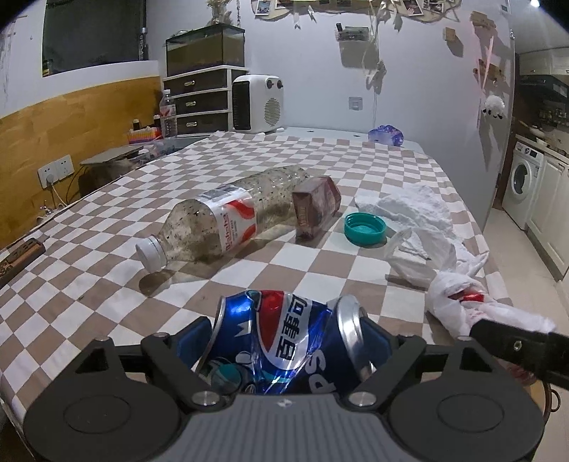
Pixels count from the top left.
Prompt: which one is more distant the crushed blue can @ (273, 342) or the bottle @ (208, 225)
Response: The bottle

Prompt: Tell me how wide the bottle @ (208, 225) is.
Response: 6.5 centimeters

